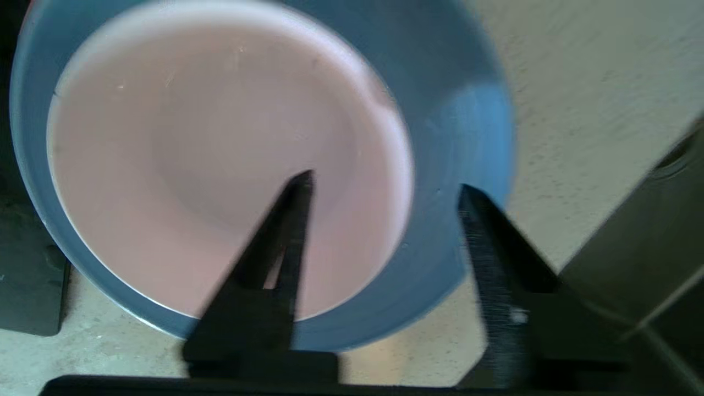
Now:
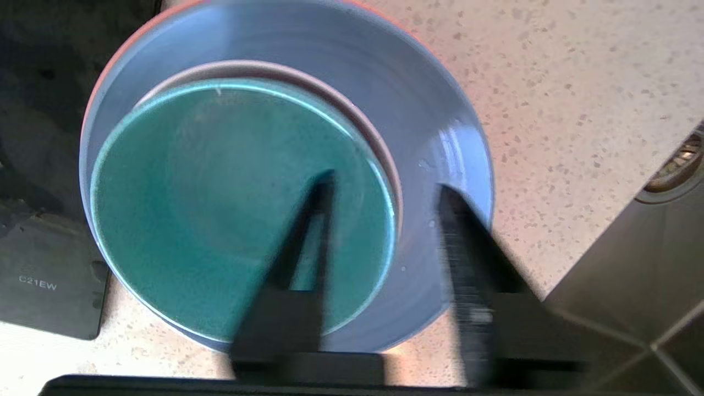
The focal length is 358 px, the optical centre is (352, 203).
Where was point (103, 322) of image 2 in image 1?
[65, 315]
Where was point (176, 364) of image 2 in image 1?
[154, 358]
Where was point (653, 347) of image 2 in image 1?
[642, 325]
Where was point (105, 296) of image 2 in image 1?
[65, 286]
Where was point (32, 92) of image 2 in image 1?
out of view
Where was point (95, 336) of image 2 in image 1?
[57, 332]
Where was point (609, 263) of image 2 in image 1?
[602, 242]
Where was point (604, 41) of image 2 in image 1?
out of view
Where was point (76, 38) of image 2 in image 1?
out of view
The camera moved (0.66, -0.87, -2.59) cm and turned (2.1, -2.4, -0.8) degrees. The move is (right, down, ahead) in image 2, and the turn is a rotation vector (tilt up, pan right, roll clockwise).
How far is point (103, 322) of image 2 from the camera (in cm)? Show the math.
In image 1: (65, 315)
Lens distortion: small
Without the rotation = (65, 315) rotated by (-2.1, 2.4, 0.8) degrees = (84, 322)
Parallax in x = 84 − 103 = -19 px
Pixels from centre = 84 − 352 = -268 px
Depth = (focal length × move right − pixels from centre × move ahead) / parallax = (358 × 0.66 − (-268) × (-2.59)) / (-19) = (236.28 − 694.12) / (-19) = -457.84 / (-19) = 24.1 cm
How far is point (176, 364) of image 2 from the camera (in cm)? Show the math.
In image 1: (154, 358)
Lens distortion: small
Without the rotation = (154, 358) rotated by (-2.1, 2.4, 0.8) degrees = (168, 367)
Parallax in x = 168 − 176 = -8 px, too small to triangulate
Depth ≈ 26.6 cm
